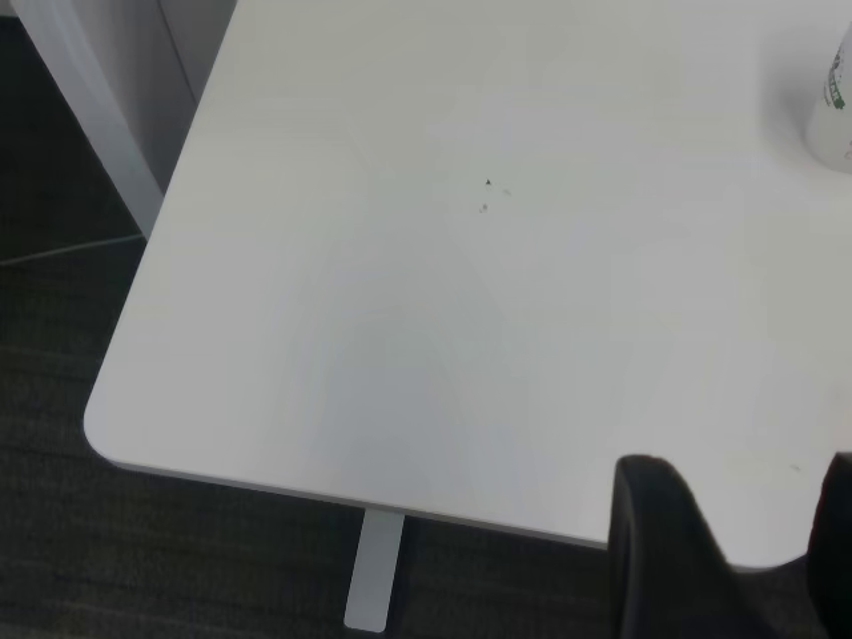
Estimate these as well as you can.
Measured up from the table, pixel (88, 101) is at two inches.
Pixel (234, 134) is zero inches above the table.
